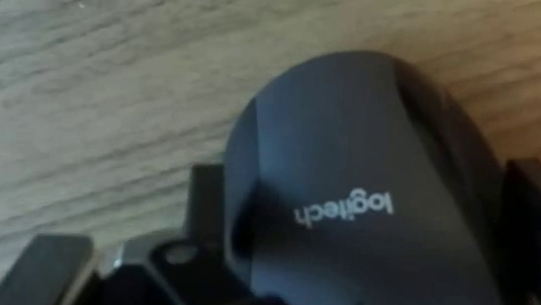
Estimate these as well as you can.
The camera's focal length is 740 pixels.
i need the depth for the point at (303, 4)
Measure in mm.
187 mm
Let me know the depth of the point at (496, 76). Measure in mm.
181 mm
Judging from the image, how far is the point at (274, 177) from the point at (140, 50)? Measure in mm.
60 mm
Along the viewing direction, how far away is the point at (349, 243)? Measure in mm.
149 mm
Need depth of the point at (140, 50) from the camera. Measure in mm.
196 mm
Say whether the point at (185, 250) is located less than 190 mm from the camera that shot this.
yes
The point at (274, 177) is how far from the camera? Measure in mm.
161 mm
